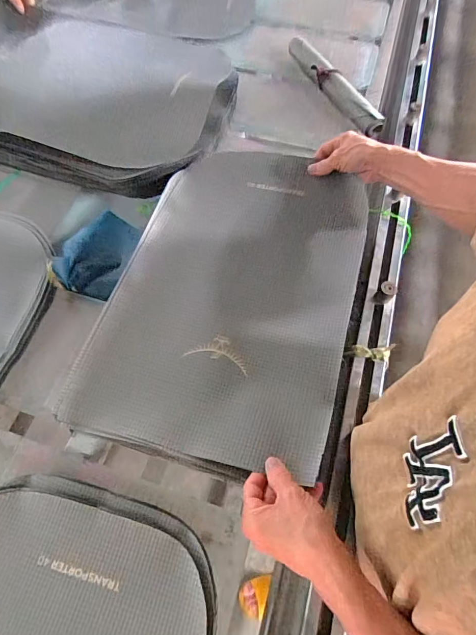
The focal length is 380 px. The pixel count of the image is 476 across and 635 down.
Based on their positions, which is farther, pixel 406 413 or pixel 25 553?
pixel 25 553

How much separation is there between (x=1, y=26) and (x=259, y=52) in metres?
0.639

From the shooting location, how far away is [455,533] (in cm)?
22.0

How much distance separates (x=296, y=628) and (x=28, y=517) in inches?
13.03

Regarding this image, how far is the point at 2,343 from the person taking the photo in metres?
0.569

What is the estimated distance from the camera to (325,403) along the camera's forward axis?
1.564 feet

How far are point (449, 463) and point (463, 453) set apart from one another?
0.014 m

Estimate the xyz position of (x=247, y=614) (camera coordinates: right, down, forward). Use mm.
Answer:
(24, 766, 983)

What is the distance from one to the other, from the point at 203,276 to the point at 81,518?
0.349m

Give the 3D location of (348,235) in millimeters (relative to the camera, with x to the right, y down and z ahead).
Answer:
(173, -127, 601)

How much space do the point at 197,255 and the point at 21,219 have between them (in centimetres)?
34.3

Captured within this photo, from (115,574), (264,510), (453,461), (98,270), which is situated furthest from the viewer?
(98,270)

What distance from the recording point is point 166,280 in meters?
0.562

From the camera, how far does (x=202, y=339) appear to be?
1.726ft

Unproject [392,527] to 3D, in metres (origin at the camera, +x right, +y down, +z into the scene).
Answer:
(0.124, 0.169, 0.310)

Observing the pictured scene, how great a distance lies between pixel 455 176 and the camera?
482mm

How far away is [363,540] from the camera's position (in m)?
0.371

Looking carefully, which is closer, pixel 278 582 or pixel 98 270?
pixel 278 582

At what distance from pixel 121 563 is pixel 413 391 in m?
0.369

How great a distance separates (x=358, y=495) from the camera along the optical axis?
1.274 feet

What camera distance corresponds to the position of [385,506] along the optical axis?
326 millimetres

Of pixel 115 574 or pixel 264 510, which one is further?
pixel 115 574

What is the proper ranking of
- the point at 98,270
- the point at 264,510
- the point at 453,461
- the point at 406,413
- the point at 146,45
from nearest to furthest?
the point at 453,461, the point at 406,413, the point at 264,510, the point at 98,270, the point at 146,45
